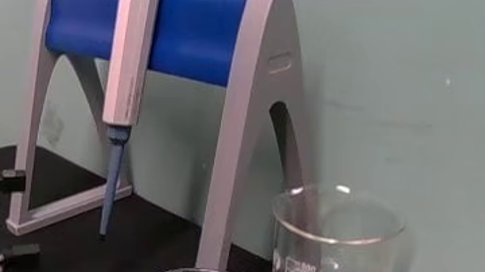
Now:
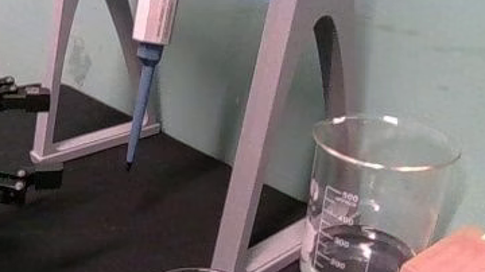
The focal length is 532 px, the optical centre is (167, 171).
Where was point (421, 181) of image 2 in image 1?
[373, 247]
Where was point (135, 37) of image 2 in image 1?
[105, 118]
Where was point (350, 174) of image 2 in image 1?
[309, 244]
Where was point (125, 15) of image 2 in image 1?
[96, 88]
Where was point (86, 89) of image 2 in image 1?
[60, 151]
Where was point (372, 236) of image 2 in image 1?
out of view
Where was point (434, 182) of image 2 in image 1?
[383, 251]
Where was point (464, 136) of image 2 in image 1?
[410, 203]
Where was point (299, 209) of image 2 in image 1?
[267, 269]
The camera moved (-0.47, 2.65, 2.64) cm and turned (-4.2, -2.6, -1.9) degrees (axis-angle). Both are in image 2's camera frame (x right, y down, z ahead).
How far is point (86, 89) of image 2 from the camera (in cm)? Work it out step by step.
Same point in image 1: (60, 151)
Lens distortion: small
With the camera's turn undone = (60, 151) rotated by (4.2, 2.6, 1.9) degrees = (86, 109)
Shift in y = 109 - 89 = 20 px
Pixels from centre = 109 - 171 = -62 px
Depth = (focal length * move down - pixels from centre * move ahead) / shift = (532 * 2.65 - (-62) * 2.64) / 20 = (1409.8 - (-163.68)) / 20 = 1573.48 / 20 = 78.7 cm
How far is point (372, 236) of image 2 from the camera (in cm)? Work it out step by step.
Same point in image 1: out of view, so can't triangulate
Estimated depth ~ 34.6 cm
